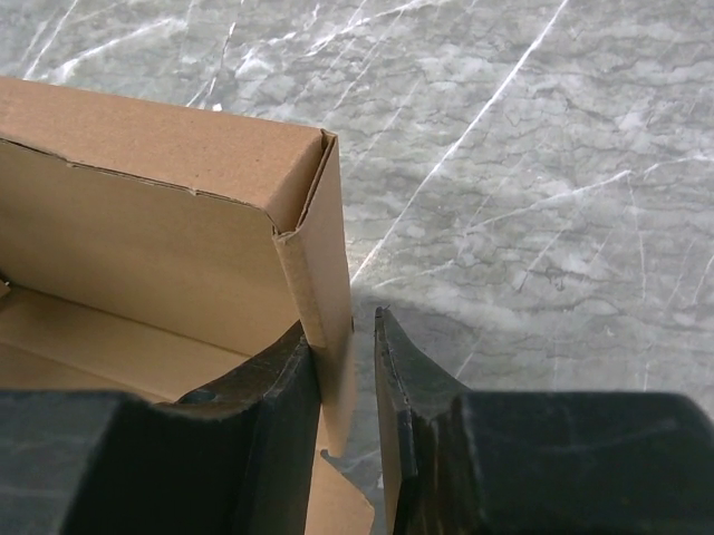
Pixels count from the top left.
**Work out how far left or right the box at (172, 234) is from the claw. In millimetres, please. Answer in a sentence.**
The arm's lateral step to align the jaws with the box at (172, 234) is 58 mm to the left.

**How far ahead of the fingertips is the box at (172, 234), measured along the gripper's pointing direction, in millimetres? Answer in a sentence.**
The gripper's remaining advance to be level with the box at (172, 234) is 17 mm.

